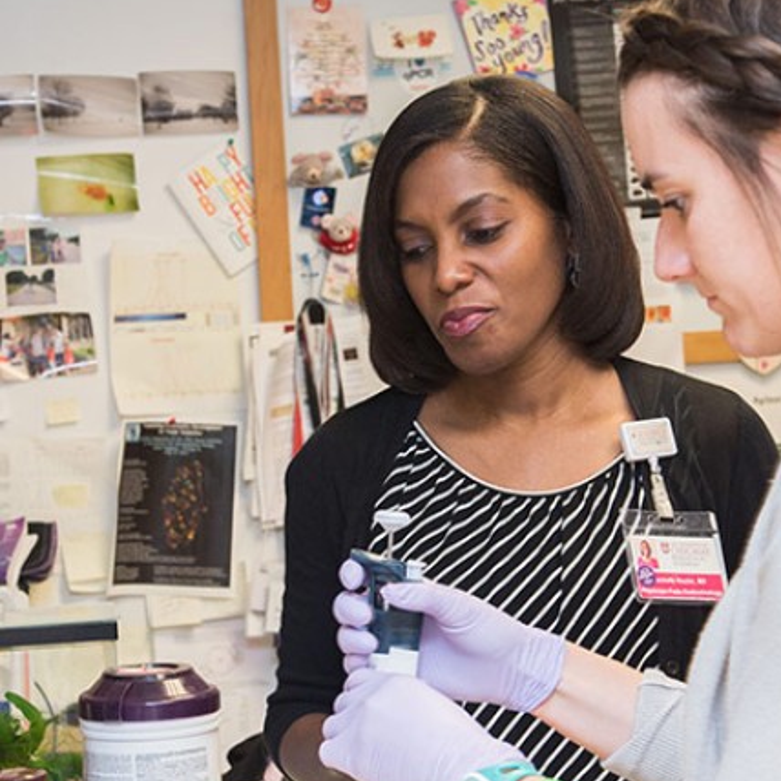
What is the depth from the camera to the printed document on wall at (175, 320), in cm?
293.6
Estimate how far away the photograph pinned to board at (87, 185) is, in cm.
289.1
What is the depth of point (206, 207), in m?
2.945
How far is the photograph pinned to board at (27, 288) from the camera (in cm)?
287.7
